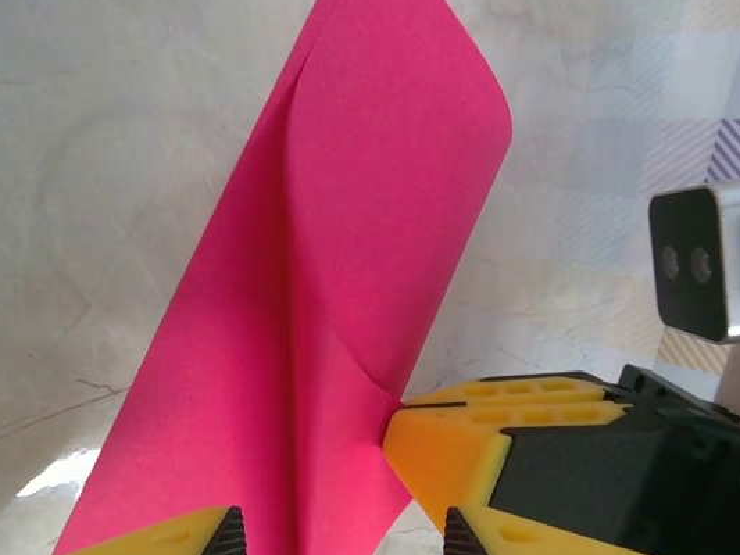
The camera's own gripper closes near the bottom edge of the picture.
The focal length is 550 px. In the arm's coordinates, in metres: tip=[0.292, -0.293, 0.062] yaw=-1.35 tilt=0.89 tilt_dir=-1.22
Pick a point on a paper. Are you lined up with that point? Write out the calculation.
Paper: pixel (268, 387)
Where the gripper would land if it went straight down: (188, 446)
Offset right in the image ~ 0.023 m
Offset up in the image ~ 0.006 m
Image right, in the arm's axes = (cos(yaw), sin(yaw)) = (cos(-1.35), sin(-1.35)) = (0.219, -0.976)
Image up, in the arm's axes = (-sin(yaw), cos(yaw)) = (0.976, 0.219)
Move = offset right * image right + offset up * image up = 0.023 * (0.219, -0.976) + 0.006 * (0.976, 0.219) = (0.011, -0.021) m
Target = tip + move = (0.292, -0.293) + (0.011, -0.021) = (0.303, -0.314) m
Distance to move = sqrt(0.011**2 + (-0.021)**2) = 0.024 m
Lined up (within 0.02 m)? 0.024 >= 0.02, so no
